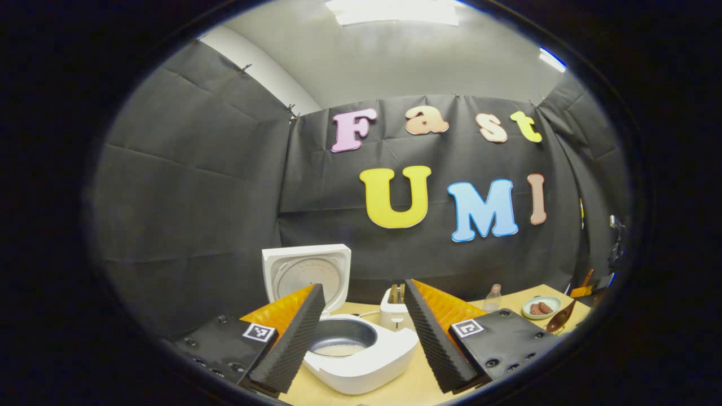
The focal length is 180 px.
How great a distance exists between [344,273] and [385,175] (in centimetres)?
58.1

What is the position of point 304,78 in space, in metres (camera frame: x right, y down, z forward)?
(-0.917, -2.330, 2.110)

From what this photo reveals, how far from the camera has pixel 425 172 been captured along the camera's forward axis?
0.84 metres

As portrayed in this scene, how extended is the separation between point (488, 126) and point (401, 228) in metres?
0.85

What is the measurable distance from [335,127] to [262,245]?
0.97 meters

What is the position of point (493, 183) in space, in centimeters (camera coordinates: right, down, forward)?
(67.3, -12.8, 73.6)

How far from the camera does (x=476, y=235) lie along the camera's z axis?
2.390 feet

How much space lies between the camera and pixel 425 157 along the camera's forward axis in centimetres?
87.5

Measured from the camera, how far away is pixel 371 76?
79.97 inches

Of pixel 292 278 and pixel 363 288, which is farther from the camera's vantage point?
pixel 363 288

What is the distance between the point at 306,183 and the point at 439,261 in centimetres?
88.5

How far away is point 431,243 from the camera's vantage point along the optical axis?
2.584 ft

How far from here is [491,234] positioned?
70.4cm

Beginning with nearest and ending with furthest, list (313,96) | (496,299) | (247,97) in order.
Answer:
(496,299), (247,97), (313,96)

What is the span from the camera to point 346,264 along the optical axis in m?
0.53

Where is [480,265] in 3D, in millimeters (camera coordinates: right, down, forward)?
(588, 335, 700)

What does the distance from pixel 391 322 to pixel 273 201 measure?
97.8 cm

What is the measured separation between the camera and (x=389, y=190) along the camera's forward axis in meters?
0.89

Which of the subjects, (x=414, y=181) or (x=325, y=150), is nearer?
(x=414, y=181)

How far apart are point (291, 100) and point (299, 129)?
1459mm

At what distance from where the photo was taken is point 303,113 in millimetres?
1382

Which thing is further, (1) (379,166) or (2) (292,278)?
(1) (379,166)

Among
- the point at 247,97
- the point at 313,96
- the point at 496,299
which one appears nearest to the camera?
the point at 496,299
